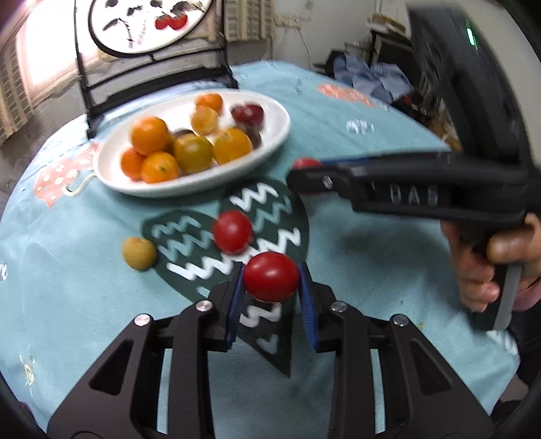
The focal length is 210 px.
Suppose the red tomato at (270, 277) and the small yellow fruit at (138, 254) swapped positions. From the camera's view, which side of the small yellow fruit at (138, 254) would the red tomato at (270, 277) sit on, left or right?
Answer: Left.
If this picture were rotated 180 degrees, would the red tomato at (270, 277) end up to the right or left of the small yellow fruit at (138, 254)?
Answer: Left.
